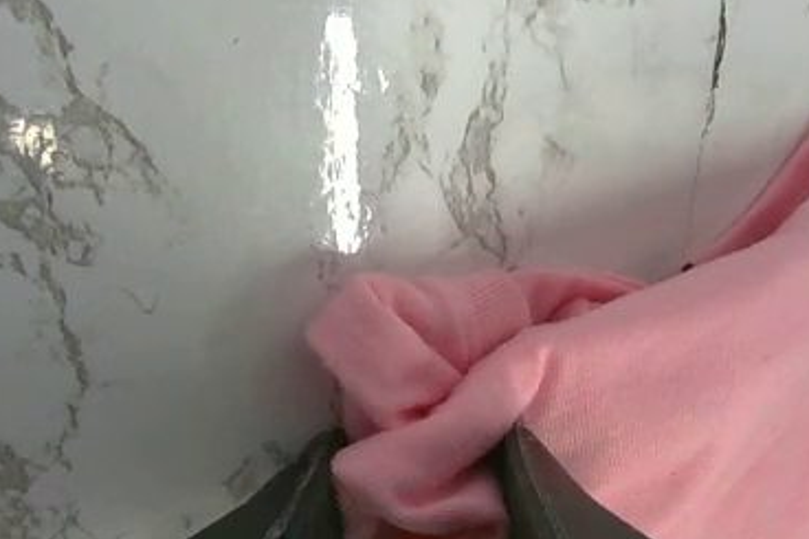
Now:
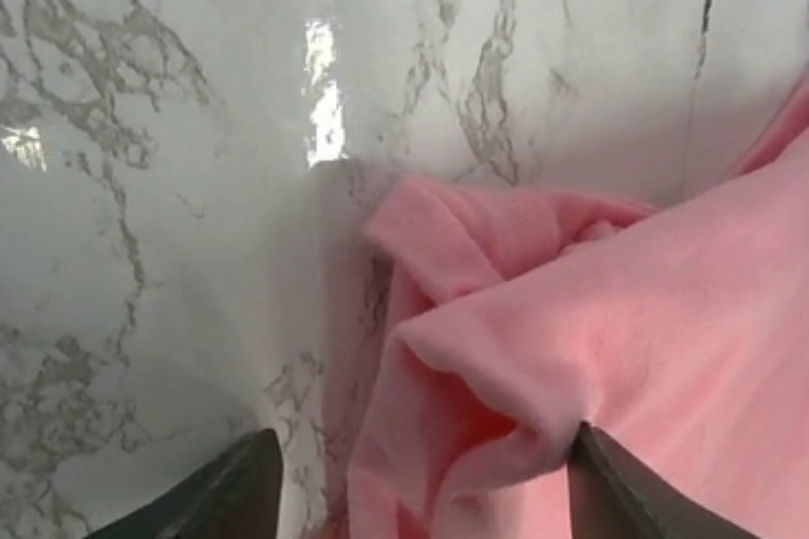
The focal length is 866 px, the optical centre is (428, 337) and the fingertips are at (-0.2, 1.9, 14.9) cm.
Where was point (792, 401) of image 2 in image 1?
[793, 470]
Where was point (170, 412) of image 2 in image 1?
[117, 513]
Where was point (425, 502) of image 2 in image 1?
out of view
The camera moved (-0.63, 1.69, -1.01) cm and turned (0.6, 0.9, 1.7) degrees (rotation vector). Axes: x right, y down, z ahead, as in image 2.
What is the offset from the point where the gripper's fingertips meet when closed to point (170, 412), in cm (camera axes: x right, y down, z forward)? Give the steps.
In image 1: (117, 513)
Lens distortion: small
Without the rotation = (117, 513) rotated by (-0.6, -0.9, -1.7) degrees = (106, 533)
Parallax in y = 533 - 412 = 121 px
Pixels from centre = 533 - 337 = 196 px
Depth = (focal length * move down - pixels from centre * move ahead) / parallax = (866 * 1.69 - 196 * (-1.01)) / 121 = (1463.54 - (-197.96)) / 121 = 1661.5 / 121 = 13.7 cm
Right of the camera = (x - centre x) * depth / focal length = (170 - 428) * 13.7 / 866 = -4.1 cm
Down from the camera = (y - centre y) * depth / focal length = (412 - 337) * 13.7 / 866 = 1.2 cm
Offset = (right, down, depth) - fingertips = (-4.1, 1.2, 13.7) - (-0.2, 1.9, 14.9) = (-3.9, -0.7, -1.2) cm
Between the fingers? maybe
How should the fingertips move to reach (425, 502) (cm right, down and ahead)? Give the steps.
In image 1: out of view, so can't triangulate
Depth ~ 15.2 cm
Right of the camera = (x - centre x) * depth / focal length = (425 - 428) * 15.2 / 866 = -0.1 cm
Down from the camera = (y - centre y) * depth / focal length = (502 - 337) * 15.2 / 866 = 2.9 cm
Offset = (right, down, depth) - fingertips = (-0.1, 2.9, 15.2) - (-0.2, 1.9, 14.9) = (0.1, 1.0, 0.3) cm
Between the fingers? yes
